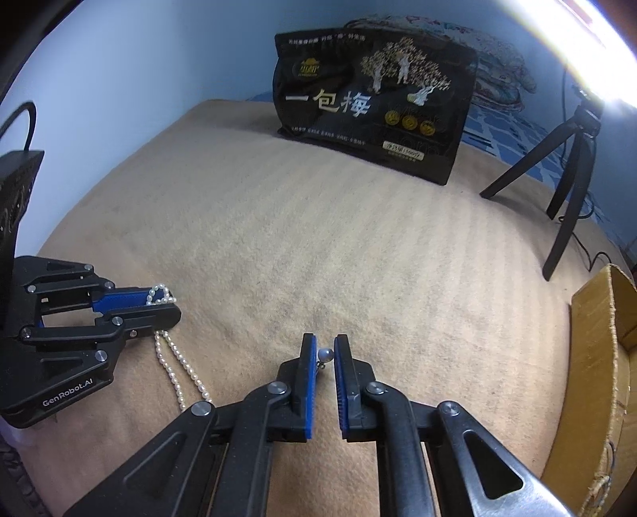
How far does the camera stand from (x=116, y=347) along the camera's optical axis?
0.302 ft

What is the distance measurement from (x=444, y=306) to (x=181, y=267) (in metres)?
0.200

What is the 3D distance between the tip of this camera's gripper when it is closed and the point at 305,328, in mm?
21

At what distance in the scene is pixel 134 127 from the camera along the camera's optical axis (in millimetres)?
307

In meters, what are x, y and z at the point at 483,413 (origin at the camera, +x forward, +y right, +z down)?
(0.108, 0.101, 0.085)

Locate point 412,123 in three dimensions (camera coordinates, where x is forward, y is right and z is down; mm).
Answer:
(208, 96, -161)

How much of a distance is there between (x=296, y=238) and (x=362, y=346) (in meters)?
0.097

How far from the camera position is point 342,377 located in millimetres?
88

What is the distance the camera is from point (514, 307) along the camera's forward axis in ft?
0.490

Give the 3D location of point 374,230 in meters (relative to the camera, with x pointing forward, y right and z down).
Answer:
(0.193, 0.044, -0.037)

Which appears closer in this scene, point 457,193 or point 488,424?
point 488,424

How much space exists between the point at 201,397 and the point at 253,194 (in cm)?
18.4

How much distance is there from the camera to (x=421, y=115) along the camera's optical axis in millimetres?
198

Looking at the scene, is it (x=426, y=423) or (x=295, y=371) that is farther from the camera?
(x=295, y=371)

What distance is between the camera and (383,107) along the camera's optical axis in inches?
8.42

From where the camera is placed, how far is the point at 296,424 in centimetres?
6.8

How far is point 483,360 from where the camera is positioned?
12.9cm

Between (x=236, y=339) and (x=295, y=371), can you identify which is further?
(x=236, y=339)

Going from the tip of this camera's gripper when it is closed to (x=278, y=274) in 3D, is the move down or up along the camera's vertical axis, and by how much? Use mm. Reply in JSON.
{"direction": "up", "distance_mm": 38}

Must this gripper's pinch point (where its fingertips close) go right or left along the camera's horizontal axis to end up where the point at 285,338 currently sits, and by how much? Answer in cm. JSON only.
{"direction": "left", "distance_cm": 2.2}

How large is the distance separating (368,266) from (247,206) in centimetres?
12.3

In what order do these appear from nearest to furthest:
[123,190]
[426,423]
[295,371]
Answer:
[426,423], [295,371], [123,190]

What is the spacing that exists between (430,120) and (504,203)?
13.4 cm

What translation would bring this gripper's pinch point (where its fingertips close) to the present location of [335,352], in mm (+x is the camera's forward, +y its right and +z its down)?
(-18, 6, -1)

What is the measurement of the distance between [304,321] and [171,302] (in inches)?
3.75

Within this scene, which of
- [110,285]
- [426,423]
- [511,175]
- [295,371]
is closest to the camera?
[426,423]

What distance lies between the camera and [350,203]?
0.212 metres
